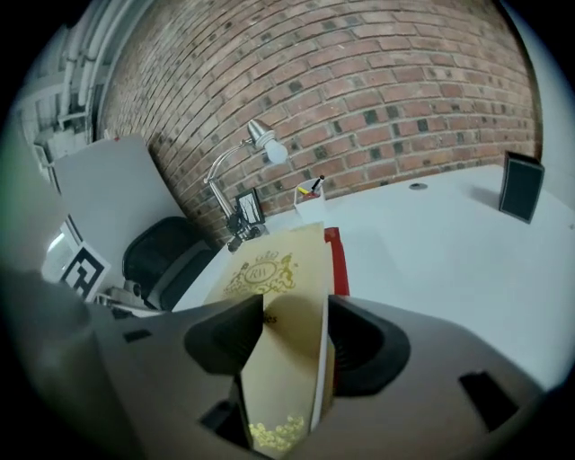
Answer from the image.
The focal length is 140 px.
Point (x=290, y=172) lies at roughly 18.6 in from the camera.
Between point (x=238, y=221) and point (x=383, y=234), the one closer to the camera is point (x=383, y=234).
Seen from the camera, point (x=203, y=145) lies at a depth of 18.4 in.
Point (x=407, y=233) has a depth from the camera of 8.5 in.
